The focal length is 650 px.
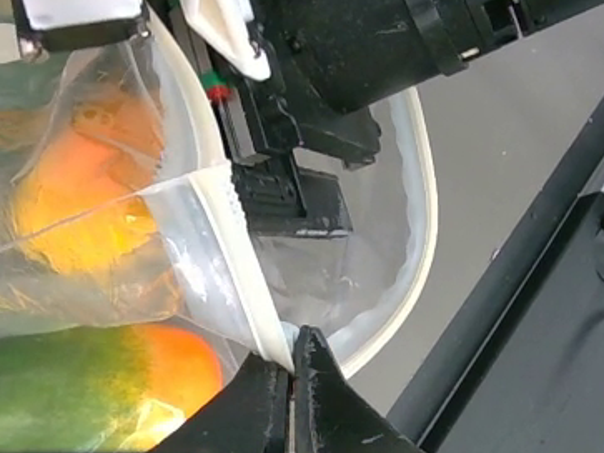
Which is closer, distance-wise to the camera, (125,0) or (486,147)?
(125,0)

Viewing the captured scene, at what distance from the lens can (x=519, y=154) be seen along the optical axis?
447mm

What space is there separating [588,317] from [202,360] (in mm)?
292

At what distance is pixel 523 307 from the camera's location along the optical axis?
1.427 ft

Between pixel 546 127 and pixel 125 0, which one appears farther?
pixel 546 127

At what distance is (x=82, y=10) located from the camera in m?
0.113

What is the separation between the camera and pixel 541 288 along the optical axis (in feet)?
1.441

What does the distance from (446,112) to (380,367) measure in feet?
0.551

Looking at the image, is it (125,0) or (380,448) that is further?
(125,0)

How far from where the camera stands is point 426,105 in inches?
16.44

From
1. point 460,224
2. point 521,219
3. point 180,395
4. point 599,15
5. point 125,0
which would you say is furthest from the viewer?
point 599,15

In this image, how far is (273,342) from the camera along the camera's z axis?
117 millimetres

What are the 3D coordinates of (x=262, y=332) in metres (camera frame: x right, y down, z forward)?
(-0.007, 0.019, 0.116)

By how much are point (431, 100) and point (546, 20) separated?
0.252 m

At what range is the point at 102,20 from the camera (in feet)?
0.381

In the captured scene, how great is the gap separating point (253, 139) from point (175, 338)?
0.500ft

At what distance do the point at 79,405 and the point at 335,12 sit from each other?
182 mm

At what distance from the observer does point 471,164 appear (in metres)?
0.428

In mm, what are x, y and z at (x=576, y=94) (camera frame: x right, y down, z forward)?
(197, -95, 475)

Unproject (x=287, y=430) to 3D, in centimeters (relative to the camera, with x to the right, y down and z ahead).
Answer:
(-0.2, 2.9, 9.1)

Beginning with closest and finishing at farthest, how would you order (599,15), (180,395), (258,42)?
(258,42) → (180,395) → (599,15)

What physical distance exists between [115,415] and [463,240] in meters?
0.248

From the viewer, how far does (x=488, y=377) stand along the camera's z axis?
1.355 feet
